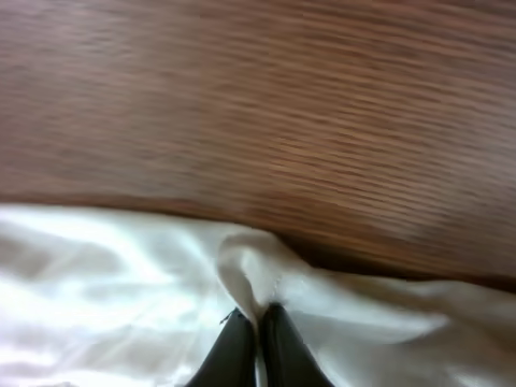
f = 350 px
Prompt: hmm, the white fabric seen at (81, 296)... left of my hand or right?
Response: left

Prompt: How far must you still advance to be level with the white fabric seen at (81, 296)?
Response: 1.7 cm

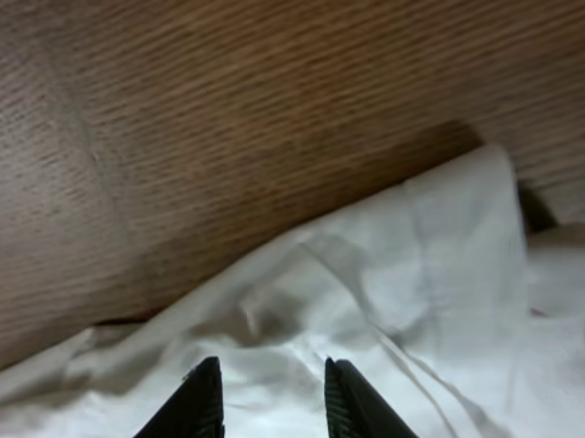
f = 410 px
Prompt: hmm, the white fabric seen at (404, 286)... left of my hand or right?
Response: right

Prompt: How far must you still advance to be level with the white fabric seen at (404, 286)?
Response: 2.9 cm

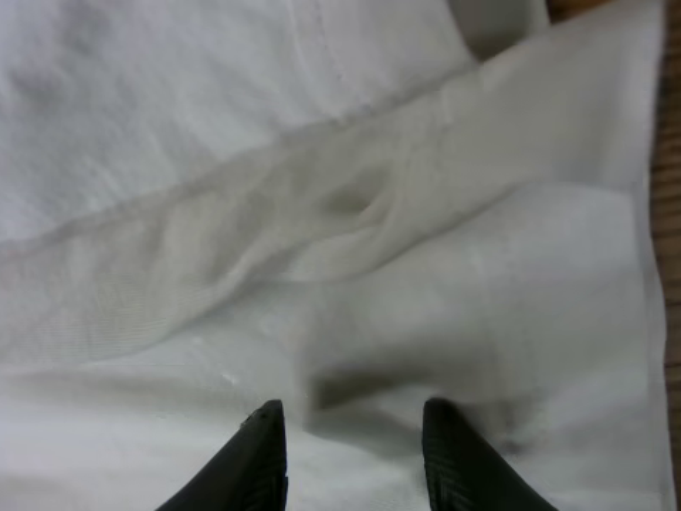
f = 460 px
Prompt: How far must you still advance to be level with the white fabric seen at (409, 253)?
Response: 0.7 cm

